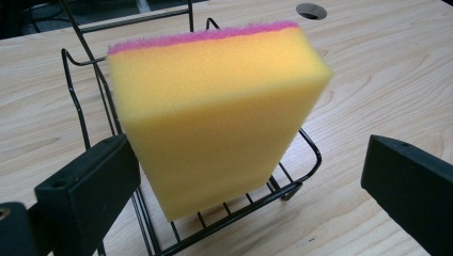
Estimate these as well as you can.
Is the breadth of the sponge @ column 217, row 89 smaller than 0.13 m? Yes.
Ranking the rack @ column 279, row 193 and the sponge @ column 217, row 89 by distance from the camera, which comes out farther? The rack is farther.
How distant is the rack @ column 279, row 193 from the sponge @ column 217, row 89, in meters? A rough figure will do. Roughly 0.10 m.
